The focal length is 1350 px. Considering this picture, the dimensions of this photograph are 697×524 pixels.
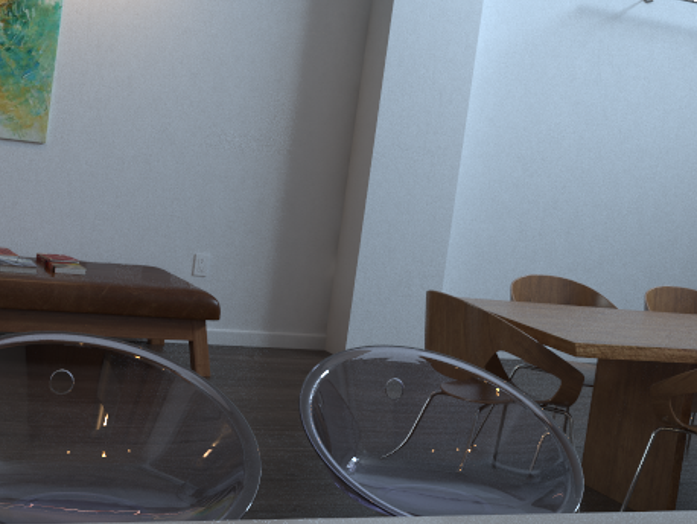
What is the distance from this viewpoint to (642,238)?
9290 millimetres

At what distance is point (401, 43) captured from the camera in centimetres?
795

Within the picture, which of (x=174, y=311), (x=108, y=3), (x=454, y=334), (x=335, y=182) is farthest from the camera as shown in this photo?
(x=335, y=182)

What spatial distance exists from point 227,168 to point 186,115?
40cm

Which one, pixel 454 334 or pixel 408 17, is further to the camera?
pixel 408 17

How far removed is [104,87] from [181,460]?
5586mm

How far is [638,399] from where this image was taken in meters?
5.55

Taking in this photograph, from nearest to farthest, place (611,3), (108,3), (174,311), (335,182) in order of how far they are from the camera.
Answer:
(174,311)
(108,3)
(335,182)
(611,3)

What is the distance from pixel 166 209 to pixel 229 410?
5677mm

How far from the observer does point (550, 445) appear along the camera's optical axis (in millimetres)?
2488

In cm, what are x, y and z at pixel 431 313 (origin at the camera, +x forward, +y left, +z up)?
(517, -32, -20)

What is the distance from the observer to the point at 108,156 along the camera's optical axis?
7.64 metres

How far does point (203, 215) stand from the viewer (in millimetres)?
7924

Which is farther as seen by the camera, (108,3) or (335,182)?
(335,182)

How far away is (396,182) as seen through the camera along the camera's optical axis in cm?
807

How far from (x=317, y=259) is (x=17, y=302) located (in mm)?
2162

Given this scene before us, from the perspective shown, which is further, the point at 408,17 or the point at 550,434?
the point at 408,17

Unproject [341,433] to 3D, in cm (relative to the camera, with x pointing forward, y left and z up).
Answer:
(247, 1, -31)

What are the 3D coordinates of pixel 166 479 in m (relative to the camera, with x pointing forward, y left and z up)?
(2.23, 0.29, -0.35)

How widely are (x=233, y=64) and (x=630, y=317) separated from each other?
3119 mm

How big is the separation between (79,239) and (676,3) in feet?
14.2

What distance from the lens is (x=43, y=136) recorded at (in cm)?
747

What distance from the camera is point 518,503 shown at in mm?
2412
